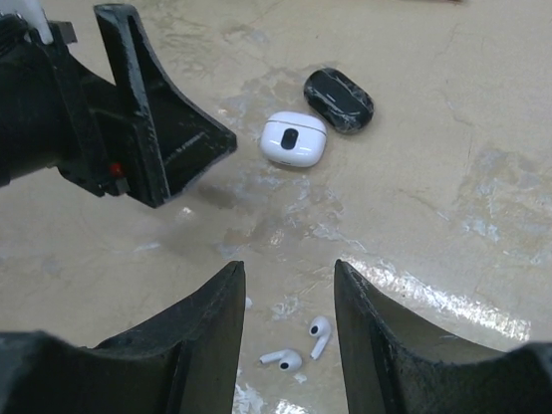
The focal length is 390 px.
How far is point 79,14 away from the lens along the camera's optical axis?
1.454 feet

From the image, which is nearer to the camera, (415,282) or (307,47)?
(415,282)

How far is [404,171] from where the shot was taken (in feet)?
1.05

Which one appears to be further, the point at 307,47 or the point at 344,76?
the point at 307,47

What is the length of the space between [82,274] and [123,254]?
4.0 cm

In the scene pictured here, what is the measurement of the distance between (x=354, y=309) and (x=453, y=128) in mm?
275

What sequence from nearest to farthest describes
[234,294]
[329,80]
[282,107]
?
[234,294] → [329,80] → [282,107]

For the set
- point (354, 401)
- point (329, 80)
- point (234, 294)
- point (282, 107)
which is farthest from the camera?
point (282, 107)

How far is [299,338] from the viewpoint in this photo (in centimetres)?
29.3

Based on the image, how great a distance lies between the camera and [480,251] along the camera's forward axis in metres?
0.29

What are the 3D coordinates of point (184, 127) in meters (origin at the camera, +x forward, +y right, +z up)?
(0.239, -0.054, 0.047)

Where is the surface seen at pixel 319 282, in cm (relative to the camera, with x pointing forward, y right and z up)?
(30.4, 3.4, -5.9)

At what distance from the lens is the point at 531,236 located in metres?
0.28

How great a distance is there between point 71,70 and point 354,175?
215 mm

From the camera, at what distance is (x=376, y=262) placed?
0.986 feet

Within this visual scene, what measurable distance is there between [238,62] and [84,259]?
23.1 centimetres

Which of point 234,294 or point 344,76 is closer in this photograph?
point 234,294

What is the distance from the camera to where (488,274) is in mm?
283

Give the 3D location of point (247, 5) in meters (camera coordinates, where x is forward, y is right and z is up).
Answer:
(0.404, -0.028, 0.204)

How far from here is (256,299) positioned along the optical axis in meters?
0.31

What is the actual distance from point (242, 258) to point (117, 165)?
0.441 feet

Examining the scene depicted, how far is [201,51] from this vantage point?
0.40m

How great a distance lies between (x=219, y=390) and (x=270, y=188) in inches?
9.77
